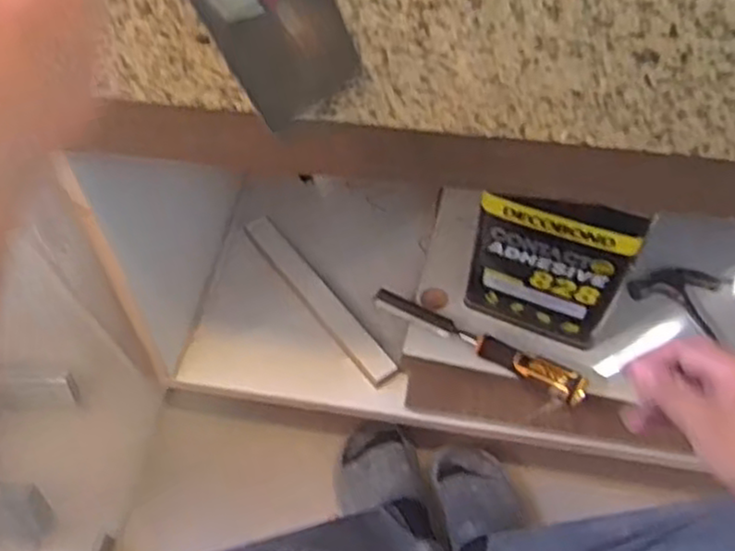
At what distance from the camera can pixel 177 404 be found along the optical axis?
107.5 cm

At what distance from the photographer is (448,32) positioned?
1.393 feet

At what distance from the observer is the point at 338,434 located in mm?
1018

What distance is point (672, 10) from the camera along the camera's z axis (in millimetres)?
393

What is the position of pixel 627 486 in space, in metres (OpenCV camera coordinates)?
(0.330, 0.270, 0.945)

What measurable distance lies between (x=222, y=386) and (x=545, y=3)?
67.0 cm

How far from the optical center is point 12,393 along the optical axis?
3.630 feet

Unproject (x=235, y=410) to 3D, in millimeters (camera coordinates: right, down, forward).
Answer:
(-197, 200, 1070)

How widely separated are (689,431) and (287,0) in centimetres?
37.4

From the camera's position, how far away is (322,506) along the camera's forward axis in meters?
0.974

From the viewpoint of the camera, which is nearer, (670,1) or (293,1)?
(293,1)

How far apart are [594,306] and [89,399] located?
0.753m

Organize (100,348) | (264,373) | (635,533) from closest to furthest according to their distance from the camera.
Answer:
(635,533)
(264,373)
(100,348)

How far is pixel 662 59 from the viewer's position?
1.368 feet

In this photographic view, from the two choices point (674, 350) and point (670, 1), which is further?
point (674, 350)

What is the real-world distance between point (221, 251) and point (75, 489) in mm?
387

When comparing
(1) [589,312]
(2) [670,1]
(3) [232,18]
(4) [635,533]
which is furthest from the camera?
(1) [589,312]

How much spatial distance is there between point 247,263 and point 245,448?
0.866 feet

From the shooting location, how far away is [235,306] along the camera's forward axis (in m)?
0.996

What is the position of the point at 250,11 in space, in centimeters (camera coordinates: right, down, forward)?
(-3.7, -8.3, 23.3)

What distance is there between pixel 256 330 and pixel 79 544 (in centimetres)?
36.0

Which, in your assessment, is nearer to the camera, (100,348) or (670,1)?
(670,1)

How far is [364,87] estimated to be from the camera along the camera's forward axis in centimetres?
46.7
